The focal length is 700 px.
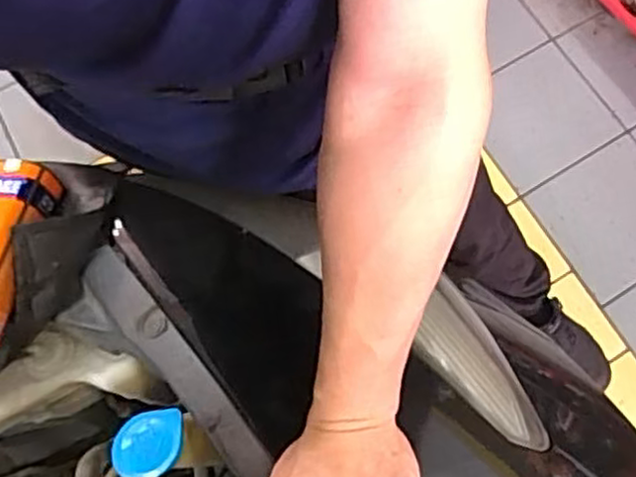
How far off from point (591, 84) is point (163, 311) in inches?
49.46

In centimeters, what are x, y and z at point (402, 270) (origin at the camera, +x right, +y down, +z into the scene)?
(5.3, 1.9, 42.4)

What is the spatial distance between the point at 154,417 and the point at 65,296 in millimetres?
141

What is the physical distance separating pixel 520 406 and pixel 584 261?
93.8cm

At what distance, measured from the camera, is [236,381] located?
2.024 feet

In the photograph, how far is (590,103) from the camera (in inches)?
61.01

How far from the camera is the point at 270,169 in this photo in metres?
0.67

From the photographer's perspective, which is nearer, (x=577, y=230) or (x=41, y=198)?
(x=41, y=198)

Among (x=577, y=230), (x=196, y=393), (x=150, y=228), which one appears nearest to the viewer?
(x=196, y=393)

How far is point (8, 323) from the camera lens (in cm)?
74.2

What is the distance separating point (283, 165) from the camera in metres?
0.67

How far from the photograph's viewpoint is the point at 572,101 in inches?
61.40

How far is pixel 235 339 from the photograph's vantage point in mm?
644

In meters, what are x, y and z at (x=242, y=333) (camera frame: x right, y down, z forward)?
(-0.058, 0.082, 0.649)

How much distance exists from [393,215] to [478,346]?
0.946 ft

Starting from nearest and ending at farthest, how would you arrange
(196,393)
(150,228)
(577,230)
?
(196,393) < (150,228) < (577,230)

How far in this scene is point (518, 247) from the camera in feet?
3.71

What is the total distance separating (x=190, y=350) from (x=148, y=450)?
0.400 ft

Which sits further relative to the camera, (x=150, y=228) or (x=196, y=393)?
(x=150, y=228)

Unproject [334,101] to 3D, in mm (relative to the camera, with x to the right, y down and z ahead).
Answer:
(12, -75, 389)

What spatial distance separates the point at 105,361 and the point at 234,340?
0.21 m

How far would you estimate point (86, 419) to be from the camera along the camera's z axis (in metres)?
1.07
